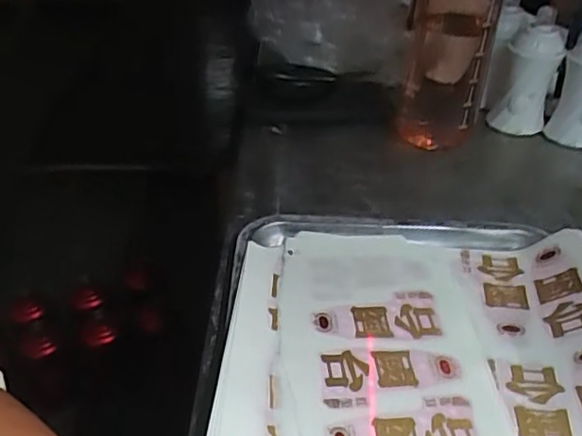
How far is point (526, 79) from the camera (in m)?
0.602
